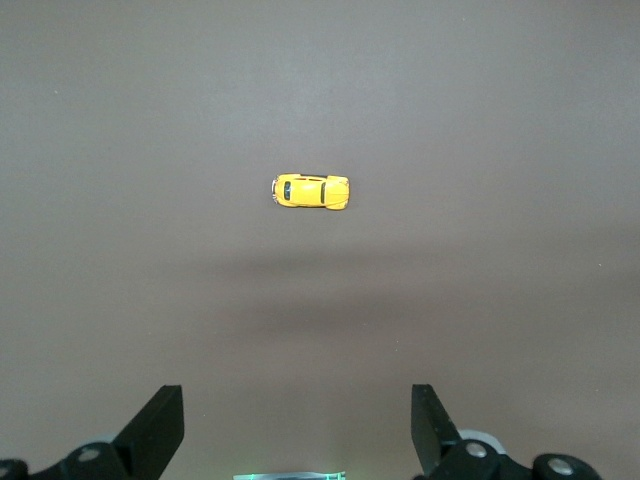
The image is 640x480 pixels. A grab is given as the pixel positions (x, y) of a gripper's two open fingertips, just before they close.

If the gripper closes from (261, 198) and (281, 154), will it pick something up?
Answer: No

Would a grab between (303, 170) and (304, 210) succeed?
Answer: Yes

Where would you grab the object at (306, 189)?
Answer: [[309, 211], [310, 168]]

